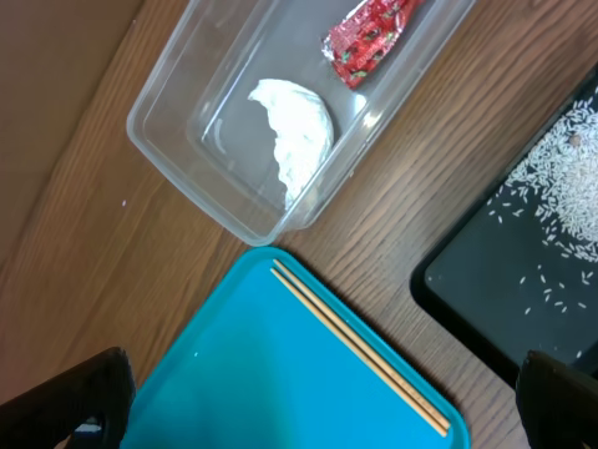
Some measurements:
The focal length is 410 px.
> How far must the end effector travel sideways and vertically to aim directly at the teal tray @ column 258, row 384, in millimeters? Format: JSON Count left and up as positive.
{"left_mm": 75, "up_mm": -285}
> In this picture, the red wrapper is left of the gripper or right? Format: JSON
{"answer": "right"}
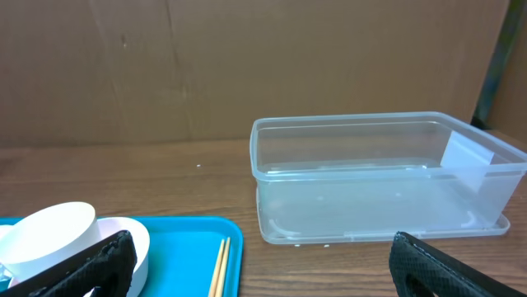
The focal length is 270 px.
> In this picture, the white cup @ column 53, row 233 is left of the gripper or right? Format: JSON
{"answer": "left"}
